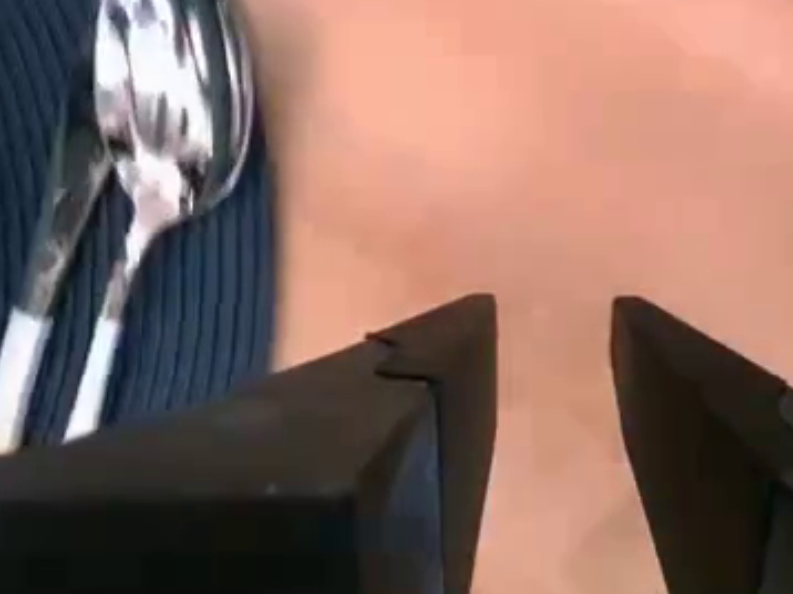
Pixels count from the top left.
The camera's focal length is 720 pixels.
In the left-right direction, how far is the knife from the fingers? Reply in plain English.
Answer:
Lining my fingers up with the knife takes a sideways move of 127 millimeters left.
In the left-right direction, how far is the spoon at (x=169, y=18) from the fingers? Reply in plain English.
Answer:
Lining my fingers up with the spoon takes a sideways move of 90 millimeters left.
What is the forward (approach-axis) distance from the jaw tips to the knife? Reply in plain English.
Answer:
For the fingertips to be even with the knife, the arm must advance 77 millimeters.
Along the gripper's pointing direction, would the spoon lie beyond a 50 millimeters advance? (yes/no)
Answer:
yes
